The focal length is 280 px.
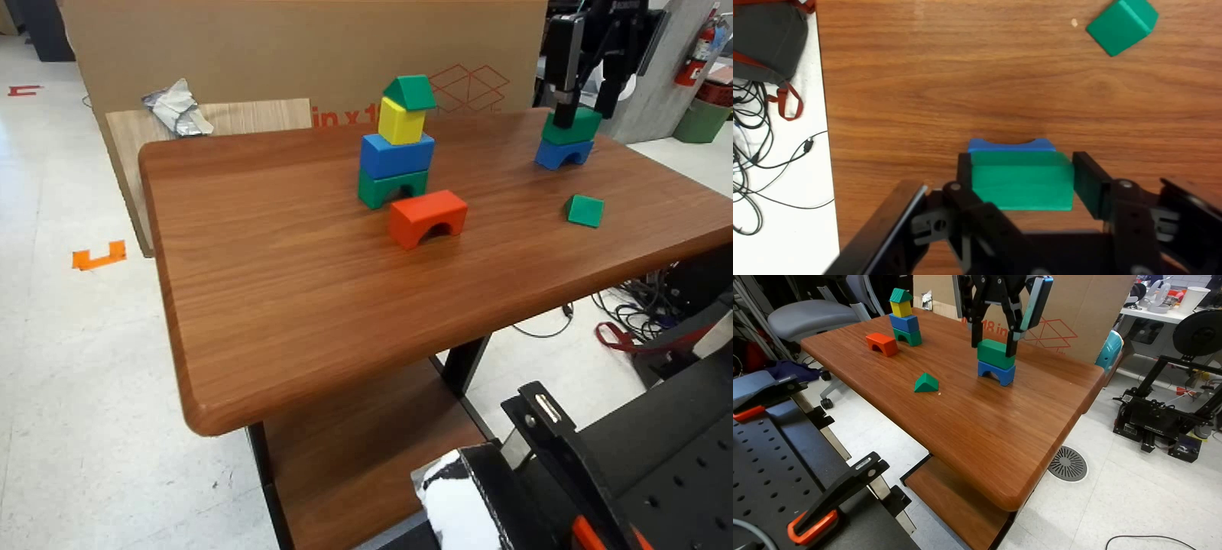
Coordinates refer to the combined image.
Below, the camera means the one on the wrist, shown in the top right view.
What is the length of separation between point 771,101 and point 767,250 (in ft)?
2.013

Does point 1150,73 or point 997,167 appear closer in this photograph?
point 997,167

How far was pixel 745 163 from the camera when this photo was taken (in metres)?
1.032

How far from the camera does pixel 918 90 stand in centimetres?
21.2

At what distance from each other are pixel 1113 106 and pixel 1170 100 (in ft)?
0.130

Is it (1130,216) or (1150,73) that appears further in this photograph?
(1150,73)

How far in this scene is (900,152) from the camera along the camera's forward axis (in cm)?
22.4

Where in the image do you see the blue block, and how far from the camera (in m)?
[1011,146], 0.196 m

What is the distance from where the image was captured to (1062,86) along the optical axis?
205mm

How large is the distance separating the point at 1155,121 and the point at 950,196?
17.4 centimetres

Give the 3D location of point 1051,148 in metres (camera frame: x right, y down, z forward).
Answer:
(0.051, 0.007, 0.192)

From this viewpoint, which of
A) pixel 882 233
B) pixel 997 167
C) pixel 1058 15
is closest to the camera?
pixel 882 233

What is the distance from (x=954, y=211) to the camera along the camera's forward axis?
109mm

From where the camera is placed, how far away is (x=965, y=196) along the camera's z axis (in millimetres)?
114

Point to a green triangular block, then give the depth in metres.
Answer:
(1122, 27), 0.180 metres

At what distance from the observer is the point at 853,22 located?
20.4 centimetres

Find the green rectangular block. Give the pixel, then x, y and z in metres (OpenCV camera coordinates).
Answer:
(1023,183), at (0.027, 0.027, 0.164)

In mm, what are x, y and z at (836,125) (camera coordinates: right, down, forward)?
(-111, -10, 221)

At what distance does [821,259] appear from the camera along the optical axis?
1.110 metres

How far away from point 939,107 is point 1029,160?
82mm
